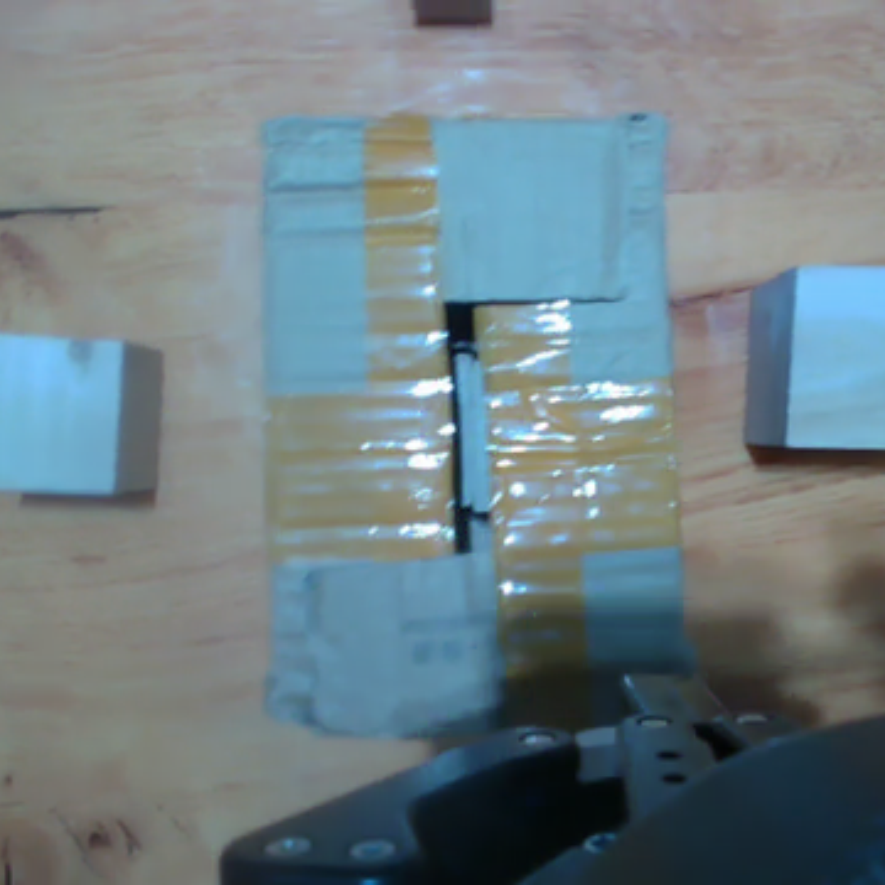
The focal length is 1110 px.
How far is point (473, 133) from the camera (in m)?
0.296
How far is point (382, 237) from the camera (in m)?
0.295
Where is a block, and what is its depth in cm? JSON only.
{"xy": [60, 392], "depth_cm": 36.2}
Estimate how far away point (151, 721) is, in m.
0.411
